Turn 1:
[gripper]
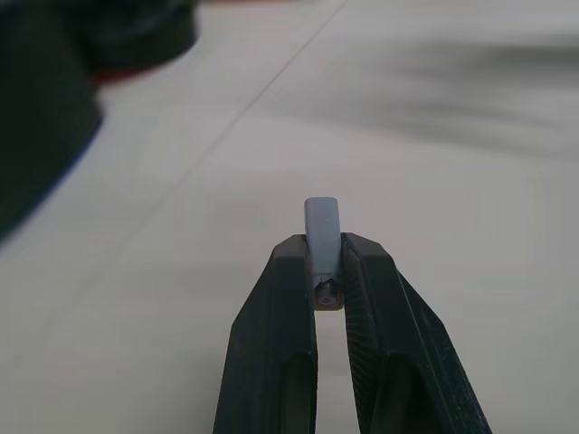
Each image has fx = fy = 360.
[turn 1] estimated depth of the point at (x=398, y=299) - 67 mm
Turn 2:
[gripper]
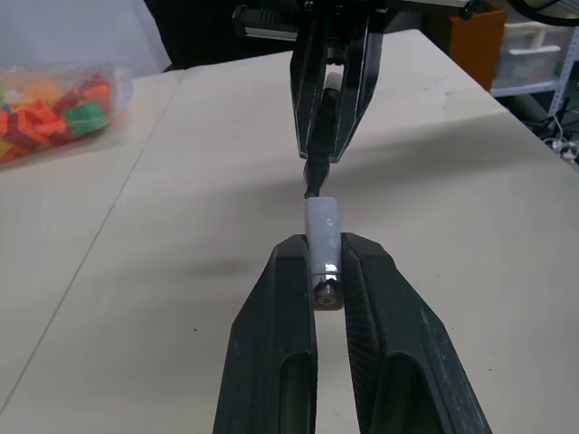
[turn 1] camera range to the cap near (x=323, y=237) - 93 mm
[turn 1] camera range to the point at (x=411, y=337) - 61 mm
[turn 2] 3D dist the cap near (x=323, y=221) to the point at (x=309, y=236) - 5 mm
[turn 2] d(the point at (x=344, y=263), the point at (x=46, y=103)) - 482 mm
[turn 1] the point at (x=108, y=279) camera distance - 190 mm
